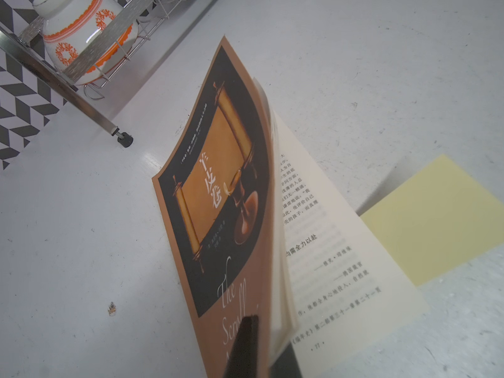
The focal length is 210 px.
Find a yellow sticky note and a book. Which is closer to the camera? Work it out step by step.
Yellow sticky note: pixel (439, 221), depth ≈ 14.1 cm
Book: pixel (227, 191), depth ≈ 19.8 cm
Compare the depths: 14.1 < 19.8
Answer: yellow sticky note
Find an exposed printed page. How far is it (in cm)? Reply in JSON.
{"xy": [357, 297], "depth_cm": 14.2}
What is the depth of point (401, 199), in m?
0.153
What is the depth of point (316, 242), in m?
0.161
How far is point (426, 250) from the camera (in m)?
0.138
